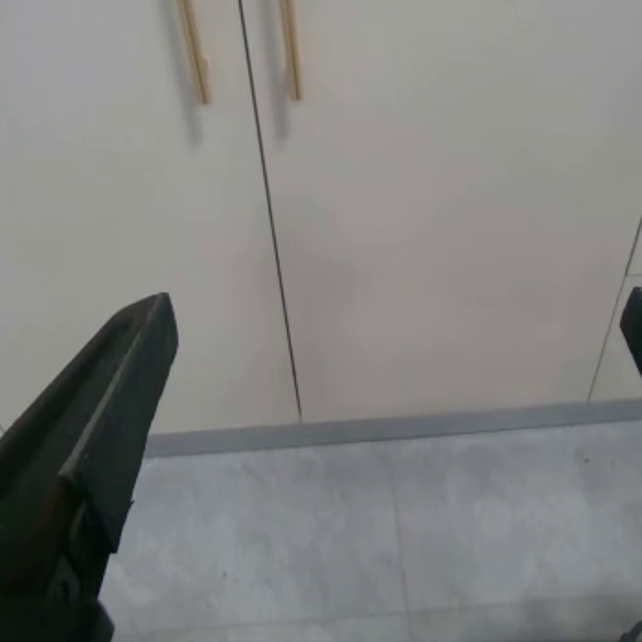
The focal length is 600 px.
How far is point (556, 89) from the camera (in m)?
0.57
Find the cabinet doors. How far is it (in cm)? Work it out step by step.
Position in the image: (453, 184)
Endpoints: (275, 209), (641, 209)
Apparent size = 641 - 275 = 366 px
True size ~ 40.5 cm
Depth = focal length * true size / apparent size = 600 * 40.5 / 366 = 66.4 cm
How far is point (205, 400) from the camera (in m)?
0.81
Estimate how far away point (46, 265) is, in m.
0.64
